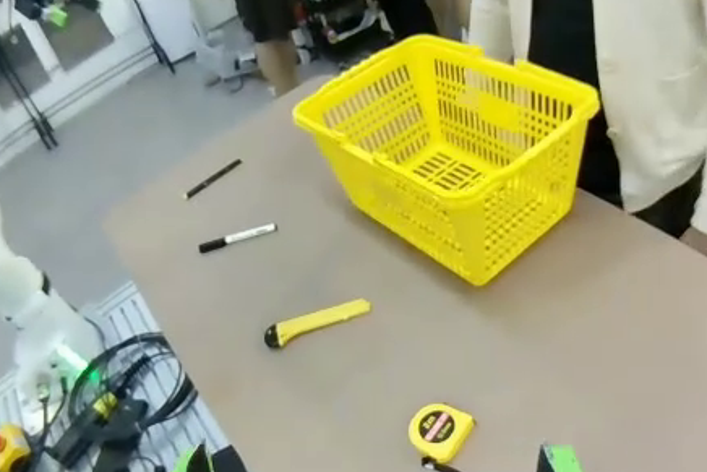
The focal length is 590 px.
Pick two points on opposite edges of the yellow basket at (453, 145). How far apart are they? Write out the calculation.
Actual span ≈ 27.5 cm
Opposite edges: (387, 226), (496, 62)
Span in the image = √((496 - 387)² + (226 - 62)²) = 197 px
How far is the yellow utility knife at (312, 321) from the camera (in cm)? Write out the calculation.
Actual span ≈ 14.1 cm
Opposite edges: (264, 341), (364, 300)
Span in the image = √((364 - 264)² + (341 - 300)²) = 108 px
Distance from the camera = focal length × actual span / span in the image = 590 × 14.1 / 108 = 77.0 cm
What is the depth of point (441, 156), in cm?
94.1
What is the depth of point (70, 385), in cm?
97.7
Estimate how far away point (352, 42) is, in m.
3.32
